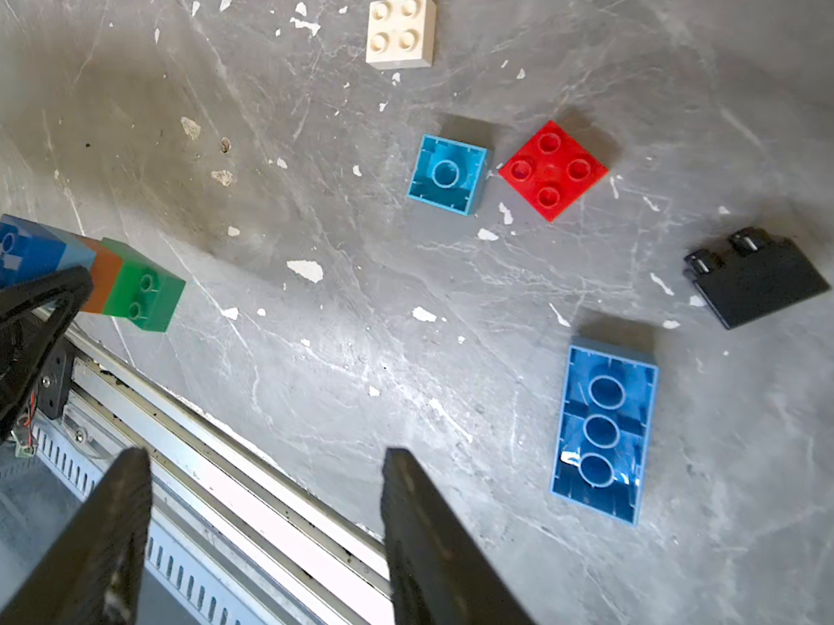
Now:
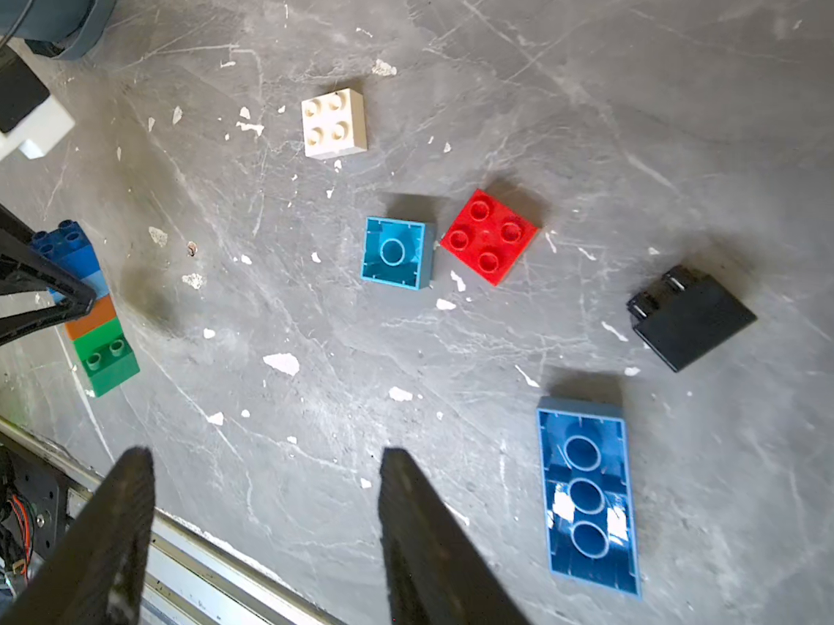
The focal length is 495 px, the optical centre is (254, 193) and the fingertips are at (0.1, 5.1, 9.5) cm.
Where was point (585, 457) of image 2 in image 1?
[607, 396]
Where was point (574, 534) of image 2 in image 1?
[581, 463]
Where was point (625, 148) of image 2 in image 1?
[720, 99]
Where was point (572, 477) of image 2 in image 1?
[590, 413]
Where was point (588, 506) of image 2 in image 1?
[601, 440]
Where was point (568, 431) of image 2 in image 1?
[594, 371]
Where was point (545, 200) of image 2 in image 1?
[617, 144]
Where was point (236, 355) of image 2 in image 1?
[259, 256]
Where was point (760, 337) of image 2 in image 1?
[816, 309]
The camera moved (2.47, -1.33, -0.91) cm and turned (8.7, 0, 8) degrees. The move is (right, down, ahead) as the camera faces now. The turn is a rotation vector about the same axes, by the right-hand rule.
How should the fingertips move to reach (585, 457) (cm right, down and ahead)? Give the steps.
Match in image 1: (607, 396)
Lens distortion: small
Without the rotation = (607, 396) rotated by (-8.7, 0, -8) degrees = (664, 433)
Shift in x = 664 − 585 = 79 px
Pixels from centre = 664 − 254 = 410 px
Depth = (focal length × move right − pixels from centre × move ahead) / shift = (495 × 2.47 − 410 × (-0.91)) / 79 = (1222.65 − (-373.1)) / 79 = 1595.75 / 79 = 20.2 cm
Right of the camera ≈ 13.5 cm
Down from the camera ≈ 10.0 cm
Offset = (right, down, depth) − fingertips = (13.5, 10.0, 20.2) − (0.1, 5.1, 9.5) = (13.4, 4.9, 10.7) cm
Between the fingers? no
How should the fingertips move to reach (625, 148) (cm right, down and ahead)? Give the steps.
Match in image 1: (720, 99)
Lens distortion: small
Without the rotation = (720, 99) rotated by (-8.7, 0, -8) degrees = (696, 113)
Shift in x = 696 − 625 = 71 px
Pixels from centre = 696 − 254 = 442 px
Depth = (focal length × move right − pixels from centre × move ahead) / shift = (495 × 2.47 − 442 × (-0.91)) / 71 = (1222.65 − (-402.22)) / 71 = 1624.87 / 71 = 22.9 cm
Right of the camera = (x − centre x) × depth / focal length = (625 − 254) × 22.9 / 495 = 17.2 cm
Down from the camera = (y − centre y) × depth / focal length = (148 − 193) × 22.9 / 495 = -2.1 cm
Offset = (right, down, depth) − fingertips = (17.2, -2.1, 22.9) − (0.1, 5.1, 9.5) = (17.1, -7.2, 13.4) cm
Between the fingers? no
